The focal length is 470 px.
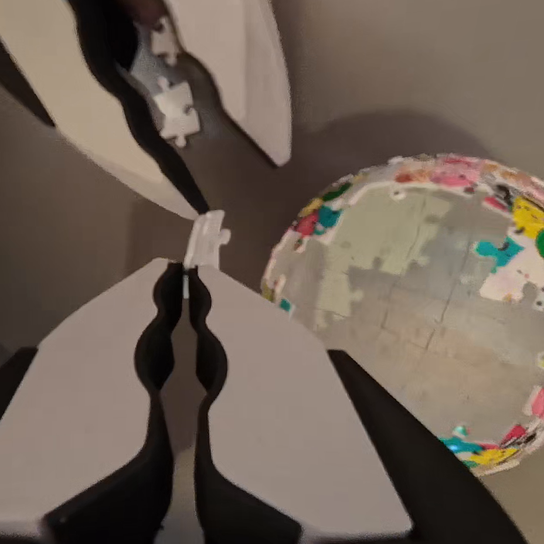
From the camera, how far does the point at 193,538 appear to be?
33.8 cm

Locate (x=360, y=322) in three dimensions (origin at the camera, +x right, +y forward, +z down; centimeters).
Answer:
(2.6, 16.5, 1.8)

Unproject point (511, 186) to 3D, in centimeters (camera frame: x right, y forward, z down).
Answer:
(7.3, 17.3, -2.6)

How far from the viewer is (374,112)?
271 mm

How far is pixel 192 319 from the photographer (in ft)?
0.389

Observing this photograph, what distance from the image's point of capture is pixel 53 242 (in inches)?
12.59

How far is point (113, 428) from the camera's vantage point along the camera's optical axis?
0.235 feet

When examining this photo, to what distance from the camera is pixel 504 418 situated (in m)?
0.162

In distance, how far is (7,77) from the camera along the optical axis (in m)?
0.145

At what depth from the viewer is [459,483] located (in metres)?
0.073

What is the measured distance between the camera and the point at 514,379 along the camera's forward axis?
0.515 feet

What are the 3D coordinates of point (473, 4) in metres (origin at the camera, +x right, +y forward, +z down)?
(0.089, 0.256, -0.123)
